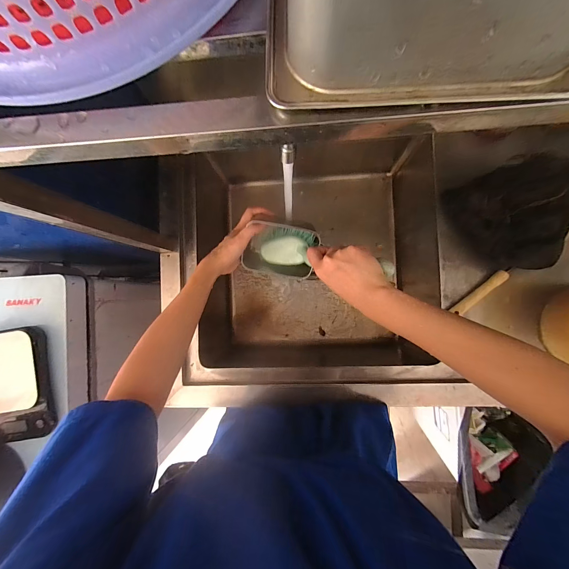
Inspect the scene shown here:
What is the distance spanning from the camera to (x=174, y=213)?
0.588 meters

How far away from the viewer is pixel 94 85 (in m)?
0.156

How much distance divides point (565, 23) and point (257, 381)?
1.906 feet

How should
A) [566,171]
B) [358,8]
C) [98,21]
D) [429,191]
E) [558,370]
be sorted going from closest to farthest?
[358,8] → [98,21] → [558,370] → [566,171] → [429,191]

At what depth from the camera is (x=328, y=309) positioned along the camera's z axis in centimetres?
79.7

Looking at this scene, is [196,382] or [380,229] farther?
[380,229]

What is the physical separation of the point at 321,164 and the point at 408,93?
2.023 feet

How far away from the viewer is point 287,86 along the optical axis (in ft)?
0.504

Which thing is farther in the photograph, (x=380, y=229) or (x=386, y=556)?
(x=380, y=229)

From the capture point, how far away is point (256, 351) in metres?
0.797

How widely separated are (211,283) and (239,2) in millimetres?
349

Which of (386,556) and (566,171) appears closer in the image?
(386,556)

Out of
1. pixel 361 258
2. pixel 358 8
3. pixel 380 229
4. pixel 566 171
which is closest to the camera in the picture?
pixel 358 8

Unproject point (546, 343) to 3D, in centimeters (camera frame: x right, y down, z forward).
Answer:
(48.7, 10.9, 51.0)

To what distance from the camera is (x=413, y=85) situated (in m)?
0.145

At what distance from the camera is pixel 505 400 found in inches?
10.27

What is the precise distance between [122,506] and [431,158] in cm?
70.7

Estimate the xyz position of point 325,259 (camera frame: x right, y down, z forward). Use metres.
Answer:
(0.056, -0.034, 0.376)

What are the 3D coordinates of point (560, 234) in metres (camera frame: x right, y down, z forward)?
(0.465, -0.085, 0.464)

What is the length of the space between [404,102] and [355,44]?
0.134 ft

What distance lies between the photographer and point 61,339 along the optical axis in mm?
495

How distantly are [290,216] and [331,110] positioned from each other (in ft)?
1.087

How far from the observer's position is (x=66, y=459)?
252 millimetres
